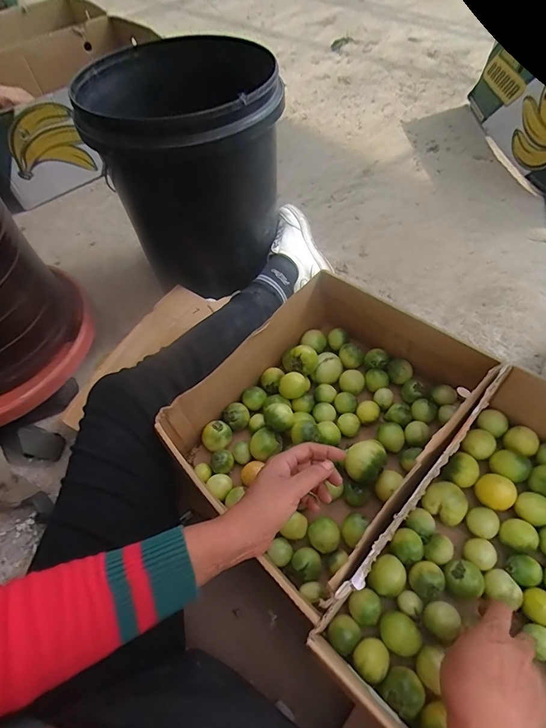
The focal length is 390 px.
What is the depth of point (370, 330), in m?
0.458
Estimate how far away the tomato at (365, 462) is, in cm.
47.1
